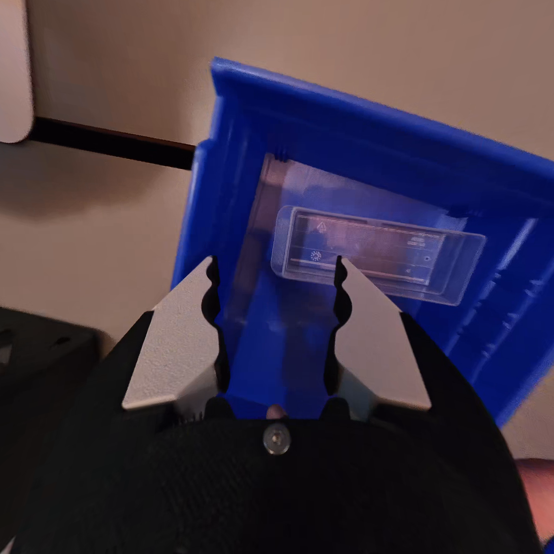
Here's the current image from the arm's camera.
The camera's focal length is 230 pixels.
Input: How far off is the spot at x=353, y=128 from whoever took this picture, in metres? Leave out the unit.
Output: 0.11
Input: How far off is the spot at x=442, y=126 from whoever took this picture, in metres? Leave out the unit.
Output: 0.10
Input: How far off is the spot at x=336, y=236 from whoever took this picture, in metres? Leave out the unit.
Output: 0.21
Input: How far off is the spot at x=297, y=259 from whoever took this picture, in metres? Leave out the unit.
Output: 0.21
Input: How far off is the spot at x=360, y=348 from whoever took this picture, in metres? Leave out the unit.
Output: 0.07
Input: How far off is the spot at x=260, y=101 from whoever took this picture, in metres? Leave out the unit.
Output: 0.12
